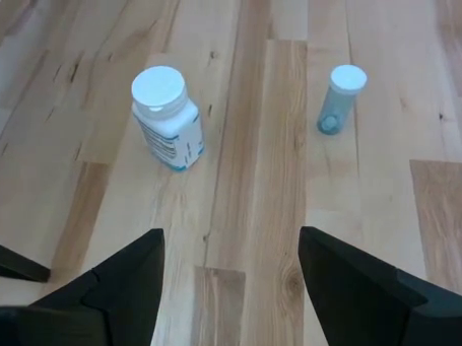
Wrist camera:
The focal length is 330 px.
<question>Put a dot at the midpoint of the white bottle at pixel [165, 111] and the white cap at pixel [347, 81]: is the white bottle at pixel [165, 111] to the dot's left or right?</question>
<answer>Left</answer>
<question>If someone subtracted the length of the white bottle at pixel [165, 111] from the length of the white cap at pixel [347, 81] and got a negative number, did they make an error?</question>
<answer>No</answer>
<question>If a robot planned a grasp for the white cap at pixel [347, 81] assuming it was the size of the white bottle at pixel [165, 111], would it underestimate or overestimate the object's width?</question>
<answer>Overestimate</answer>
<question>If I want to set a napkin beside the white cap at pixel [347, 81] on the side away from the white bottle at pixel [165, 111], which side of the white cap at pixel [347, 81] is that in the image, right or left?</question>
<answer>Right</answer>
